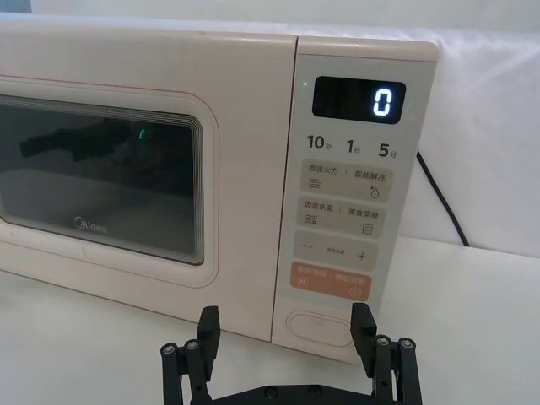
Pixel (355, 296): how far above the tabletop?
81 mm

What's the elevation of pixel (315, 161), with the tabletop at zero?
178 mm

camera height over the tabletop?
233 mm

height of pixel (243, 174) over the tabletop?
162 mm

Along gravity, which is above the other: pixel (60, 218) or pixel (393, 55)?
Pixel (393, 55)

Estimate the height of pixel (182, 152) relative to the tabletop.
170 mm

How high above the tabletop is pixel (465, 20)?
325 mm

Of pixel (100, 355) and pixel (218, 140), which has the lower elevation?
Pixel (100, 355)

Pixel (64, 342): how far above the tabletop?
0 mm

